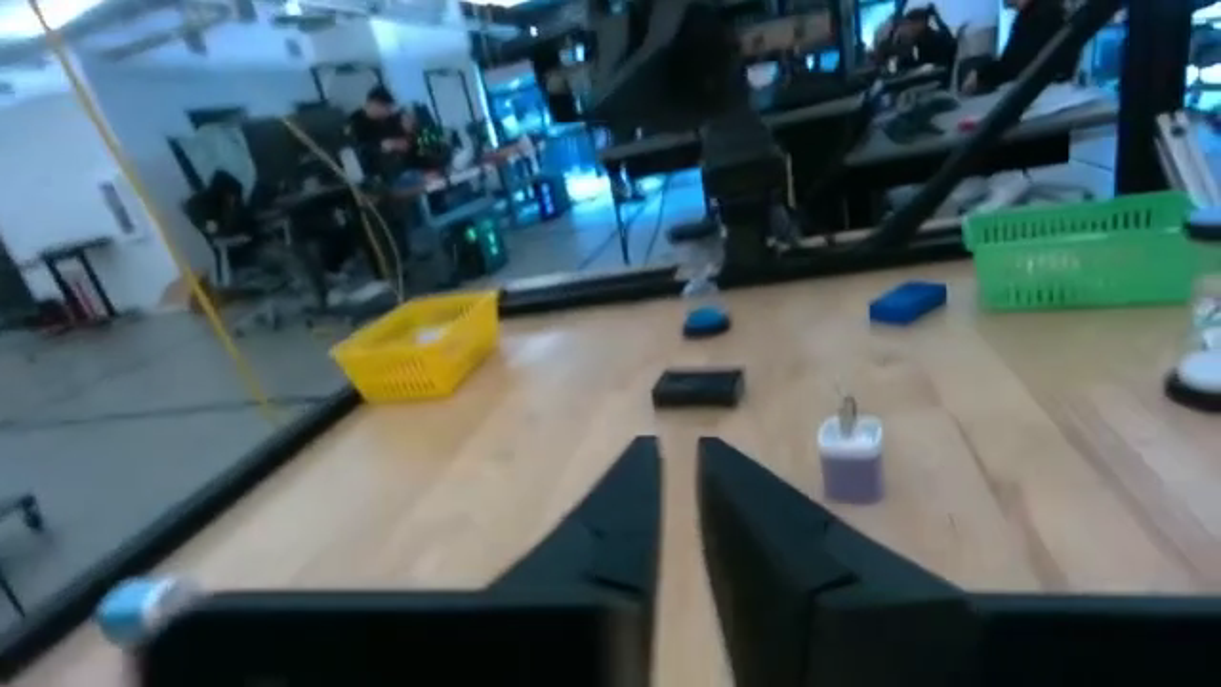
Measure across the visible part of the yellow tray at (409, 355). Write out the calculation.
Real span ≈ 15.6 cm
Edge pixels: (333, 357), (496, 341)
Span in pixels = sqrt((496 - 333)^2 + (357 - 341)^2) = 164 px
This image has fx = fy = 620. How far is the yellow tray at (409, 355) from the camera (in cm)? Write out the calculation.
Depth = focal length * real span / span in pixels = 620 * 15.6 / 164 = 59.0 cm
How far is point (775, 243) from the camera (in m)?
0.682
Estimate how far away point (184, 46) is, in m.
4.013
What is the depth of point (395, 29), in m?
4.272
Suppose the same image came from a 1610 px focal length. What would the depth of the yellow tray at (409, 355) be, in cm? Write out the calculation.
Depth = focal length * real span / span in pixels = 1610 * 15.6 / 164 = 153.1 cm
